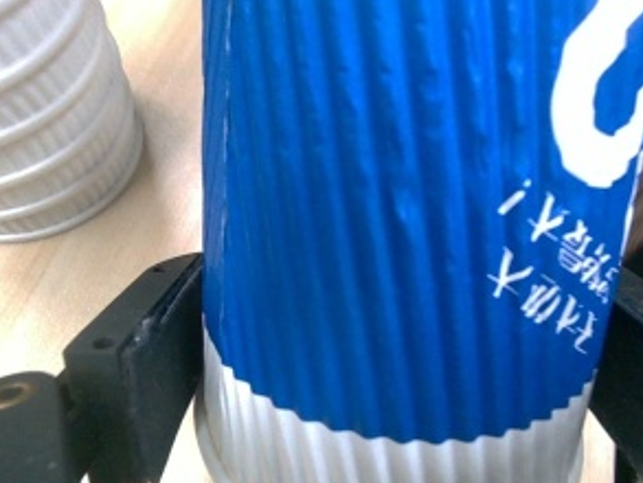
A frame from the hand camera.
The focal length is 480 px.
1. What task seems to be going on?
Gripping a cup
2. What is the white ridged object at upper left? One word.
Cup
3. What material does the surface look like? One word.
Wood
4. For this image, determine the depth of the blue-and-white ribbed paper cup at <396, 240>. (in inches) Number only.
1.9
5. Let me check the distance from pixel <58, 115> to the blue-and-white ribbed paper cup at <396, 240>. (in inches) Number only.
4.3
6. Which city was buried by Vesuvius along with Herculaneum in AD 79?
Pompeii was buried by the eruption of Vesuvius in AD 79.
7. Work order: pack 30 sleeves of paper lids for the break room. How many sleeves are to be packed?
The work order calls for 30 sleeves.
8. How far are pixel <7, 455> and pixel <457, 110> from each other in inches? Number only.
2.3
